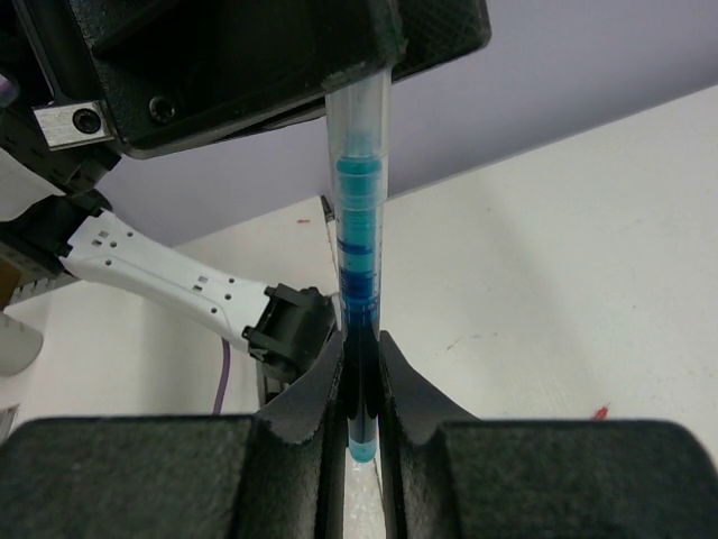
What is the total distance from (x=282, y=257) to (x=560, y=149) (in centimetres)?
44.0

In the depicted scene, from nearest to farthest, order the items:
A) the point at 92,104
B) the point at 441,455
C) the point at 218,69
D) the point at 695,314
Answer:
1. the point at 441,455
2. the point at 218,69
3. the point at 92,104
4. the point at 695,314

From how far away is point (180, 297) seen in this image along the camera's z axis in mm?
404

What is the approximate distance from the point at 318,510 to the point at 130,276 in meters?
0.391

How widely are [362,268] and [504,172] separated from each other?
1.976ft

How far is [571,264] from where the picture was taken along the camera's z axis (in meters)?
0.538

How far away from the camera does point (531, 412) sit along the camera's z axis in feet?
1.497

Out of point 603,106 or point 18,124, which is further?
point 603,106

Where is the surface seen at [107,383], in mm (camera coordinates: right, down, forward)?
(-369, 151, 618)

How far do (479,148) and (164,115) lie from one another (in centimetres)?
65.5

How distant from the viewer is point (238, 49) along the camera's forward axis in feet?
0.238

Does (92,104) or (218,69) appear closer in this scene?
(218,69)

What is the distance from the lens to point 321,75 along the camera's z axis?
6.3 cm

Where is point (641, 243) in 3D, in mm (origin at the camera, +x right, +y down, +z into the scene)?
(331, -40, 529)

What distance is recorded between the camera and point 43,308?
74.1 cm

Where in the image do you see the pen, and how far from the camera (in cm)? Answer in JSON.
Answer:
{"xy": [357, 225], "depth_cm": 9.6}

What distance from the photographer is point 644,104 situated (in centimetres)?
69.1

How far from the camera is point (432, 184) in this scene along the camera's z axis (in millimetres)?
673
